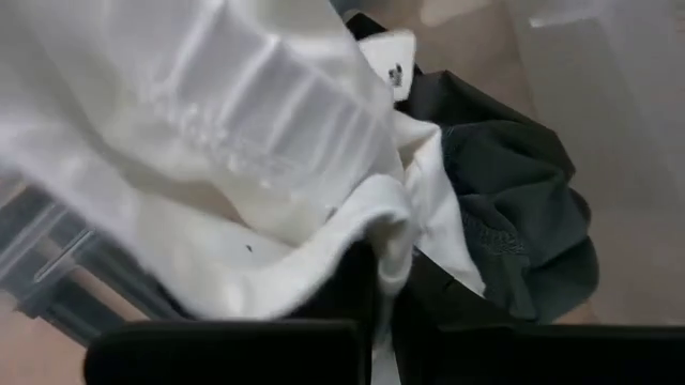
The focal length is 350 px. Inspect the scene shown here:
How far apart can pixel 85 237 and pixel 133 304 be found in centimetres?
5.7

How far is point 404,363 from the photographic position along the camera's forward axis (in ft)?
0.247

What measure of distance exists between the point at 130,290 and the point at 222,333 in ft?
0.830

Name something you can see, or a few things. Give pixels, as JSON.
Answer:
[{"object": "dark grey garment", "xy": [514, 214]}]

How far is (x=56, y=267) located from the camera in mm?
229

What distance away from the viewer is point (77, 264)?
230mm

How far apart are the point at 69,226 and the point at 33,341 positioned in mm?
108

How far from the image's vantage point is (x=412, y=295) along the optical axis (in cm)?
6.8

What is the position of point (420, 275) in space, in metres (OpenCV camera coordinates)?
(0.016, 0.018, 0.076)

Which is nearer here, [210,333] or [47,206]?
[210,333]

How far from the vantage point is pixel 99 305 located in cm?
24.4

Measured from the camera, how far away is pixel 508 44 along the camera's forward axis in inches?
7.87

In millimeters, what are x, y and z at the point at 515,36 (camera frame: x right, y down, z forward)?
(98, -92, 198)

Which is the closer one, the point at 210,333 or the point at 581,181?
the point at 210,333

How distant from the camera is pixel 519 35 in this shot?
7.81 inches

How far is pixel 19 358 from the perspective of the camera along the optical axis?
0.844 feet

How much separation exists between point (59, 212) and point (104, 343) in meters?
0.236

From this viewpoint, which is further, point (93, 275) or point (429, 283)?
point (93, 275)
